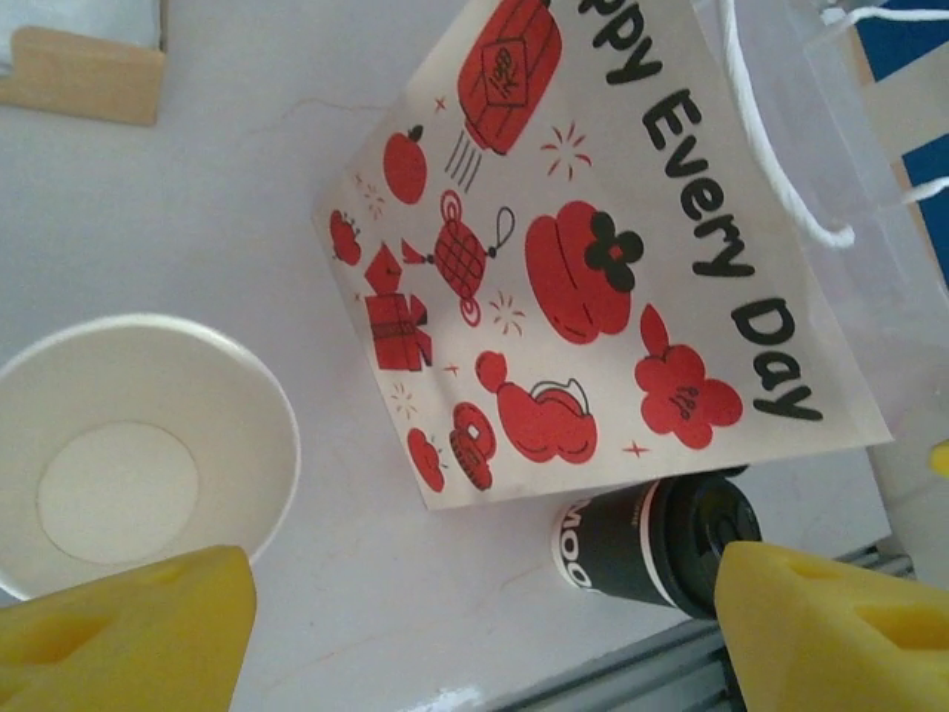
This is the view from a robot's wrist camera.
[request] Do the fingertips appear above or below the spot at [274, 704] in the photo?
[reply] above
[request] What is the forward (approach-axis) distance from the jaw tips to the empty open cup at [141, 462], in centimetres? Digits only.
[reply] 15.6
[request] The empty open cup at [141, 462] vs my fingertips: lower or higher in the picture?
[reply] higher
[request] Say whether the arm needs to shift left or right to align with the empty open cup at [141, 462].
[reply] left
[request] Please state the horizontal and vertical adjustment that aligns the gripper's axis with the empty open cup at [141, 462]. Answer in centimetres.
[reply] left 16.2 and down 9.4
